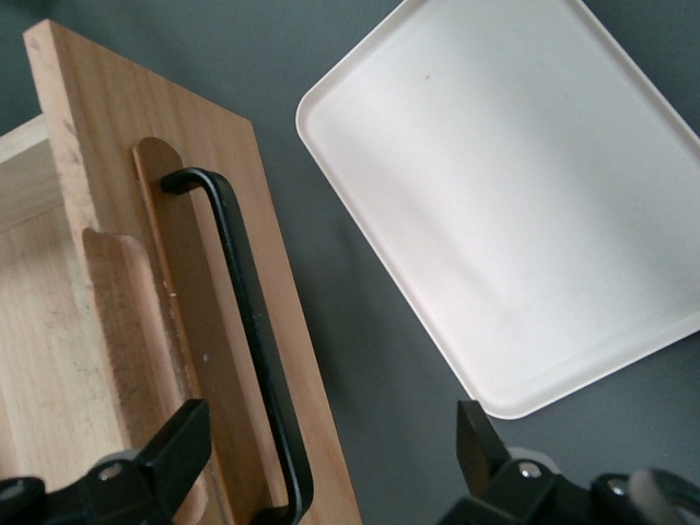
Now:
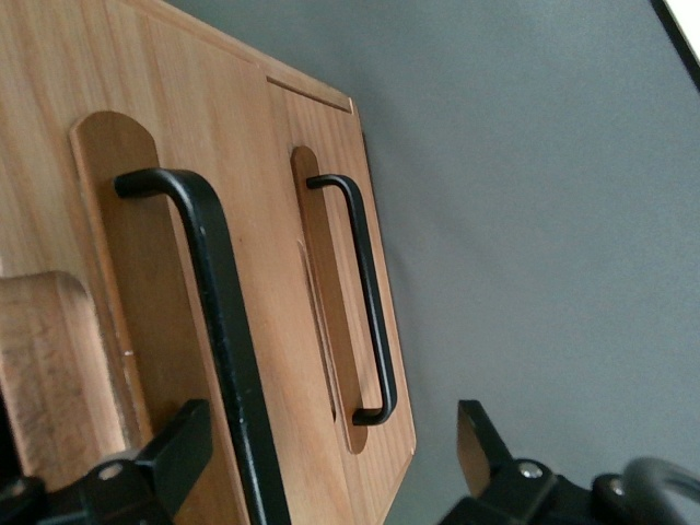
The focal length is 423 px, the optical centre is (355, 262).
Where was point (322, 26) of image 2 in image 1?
hidden
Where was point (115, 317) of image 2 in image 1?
moved
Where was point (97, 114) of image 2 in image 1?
moved
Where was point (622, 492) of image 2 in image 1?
on the gripper
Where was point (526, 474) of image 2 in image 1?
on the gripper
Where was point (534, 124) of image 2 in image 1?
hidden
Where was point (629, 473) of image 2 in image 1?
on the gripper
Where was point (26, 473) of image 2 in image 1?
on the gripper
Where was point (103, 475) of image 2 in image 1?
on the gripper
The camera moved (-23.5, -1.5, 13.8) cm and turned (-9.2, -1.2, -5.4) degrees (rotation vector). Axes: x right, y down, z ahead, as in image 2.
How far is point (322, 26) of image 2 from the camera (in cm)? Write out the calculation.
Same point in image 1: hidden, so can't triangulate
Depth by eye ≈ 39.0 cm
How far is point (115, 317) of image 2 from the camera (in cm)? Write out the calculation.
Same point in image 1: it moved, so can't triangulate
Depth by eye ≈ 12.7 cm
